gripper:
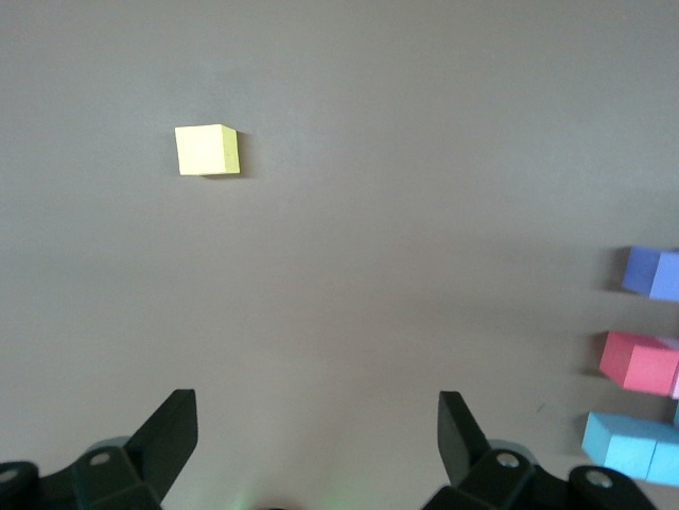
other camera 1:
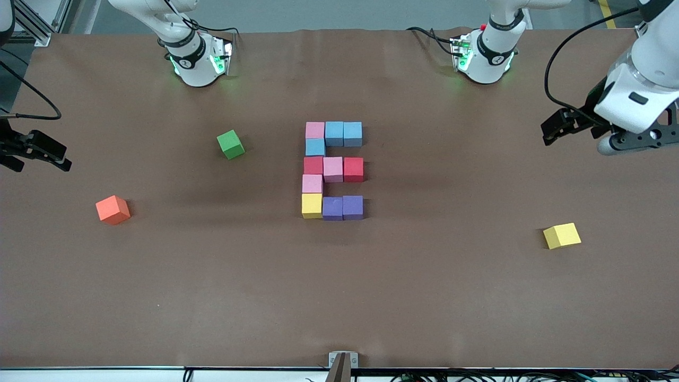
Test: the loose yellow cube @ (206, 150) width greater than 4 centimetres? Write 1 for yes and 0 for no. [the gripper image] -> 1
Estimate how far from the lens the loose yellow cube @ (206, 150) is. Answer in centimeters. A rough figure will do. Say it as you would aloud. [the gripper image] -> Fifty-three centimetres.
